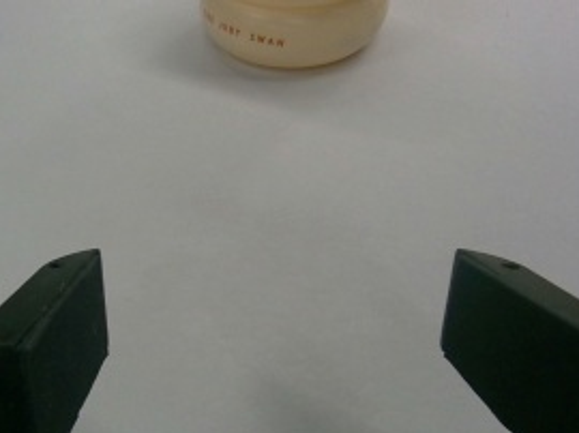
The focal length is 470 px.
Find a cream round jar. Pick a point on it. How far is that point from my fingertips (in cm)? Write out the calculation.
Where the fingertips would meet: pixel (267, 284), depth ≈ 11.2 cm
Cream round jar: pixel (277, 33), depth ≈ 22.7 cm
Forward = object depth - fingertip depth = 22.7 - 11.2 = 11.5 cm
Right of the fingertips ≈ 1.4 cm
Down from the fingertips ≈ -11.6 cm
Total distance = √(forward² + right² + down²) = √(11.5² + 1.4² + (-11.6)²) = 16.4 cm
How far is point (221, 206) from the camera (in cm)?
19.4
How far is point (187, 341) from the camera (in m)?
0.159
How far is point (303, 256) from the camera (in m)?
0.178
